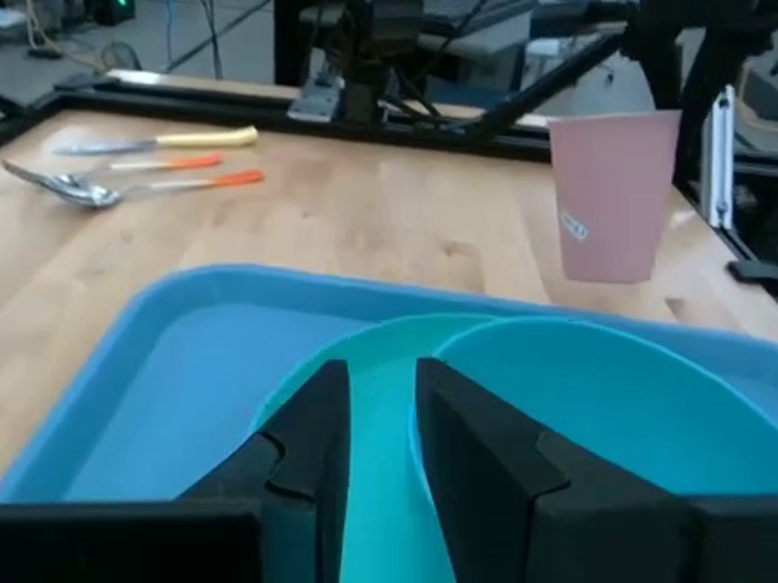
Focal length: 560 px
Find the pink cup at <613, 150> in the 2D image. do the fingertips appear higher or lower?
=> The fingertips are lower in the 2D image.
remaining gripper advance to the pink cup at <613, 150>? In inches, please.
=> That'd be 10.7 inches.
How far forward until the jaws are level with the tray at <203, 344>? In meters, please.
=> 0.216 meters ahead.
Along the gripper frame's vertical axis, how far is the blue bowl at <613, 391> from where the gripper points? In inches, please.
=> Go 3.2 inches down.
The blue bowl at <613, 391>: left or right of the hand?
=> It's right for the blue bowl at <613, 391>.
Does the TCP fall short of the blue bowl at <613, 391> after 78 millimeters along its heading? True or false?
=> True.
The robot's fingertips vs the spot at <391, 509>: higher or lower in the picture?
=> In the picture, the robot's fingertips appear higher than the spot at <391, 509>.
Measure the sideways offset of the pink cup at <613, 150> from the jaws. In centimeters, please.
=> Maybe 17.7 centimeters to the right.
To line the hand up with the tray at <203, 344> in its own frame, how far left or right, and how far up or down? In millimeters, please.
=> Shift 86 millimeters to the left and 102 millimeters down.
